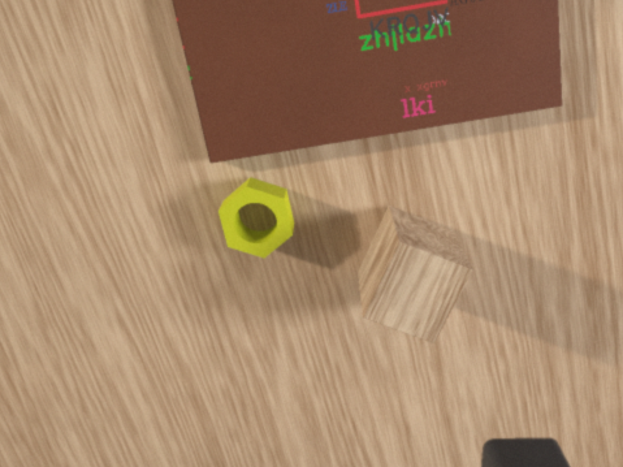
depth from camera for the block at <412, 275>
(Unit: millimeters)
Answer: Approx. 280 millimeters
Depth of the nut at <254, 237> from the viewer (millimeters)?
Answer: Approx. 319 millimeters
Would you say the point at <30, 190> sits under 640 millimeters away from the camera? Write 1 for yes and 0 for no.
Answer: 1
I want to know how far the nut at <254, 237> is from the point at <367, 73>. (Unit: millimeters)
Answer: Approx. 96 millimeters
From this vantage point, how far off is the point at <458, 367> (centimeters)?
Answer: Approx. 35.3 centimeters
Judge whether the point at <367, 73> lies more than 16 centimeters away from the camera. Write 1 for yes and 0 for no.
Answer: 1
